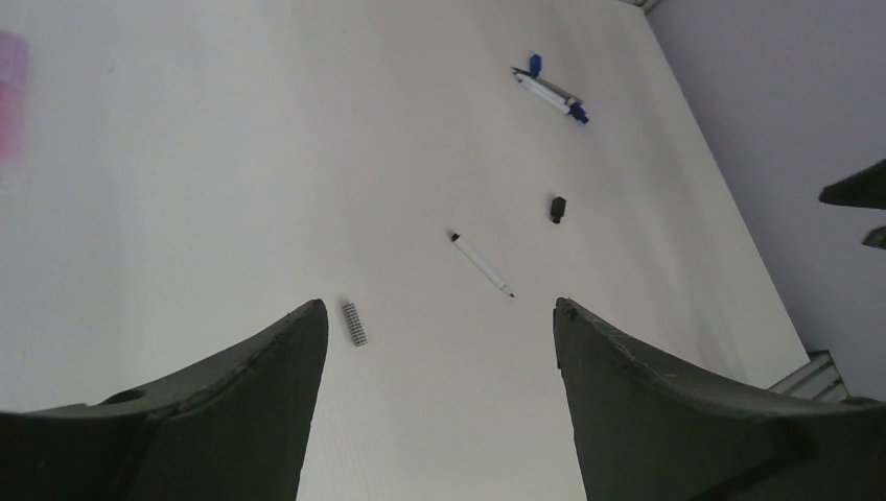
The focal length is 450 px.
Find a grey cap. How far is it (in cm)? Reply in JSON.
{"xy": [355, 324], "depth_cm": 36.6}
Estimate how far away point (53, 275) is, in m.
0.284
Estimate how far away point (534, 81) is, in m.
0.601
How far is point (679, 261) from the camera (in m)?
0.626
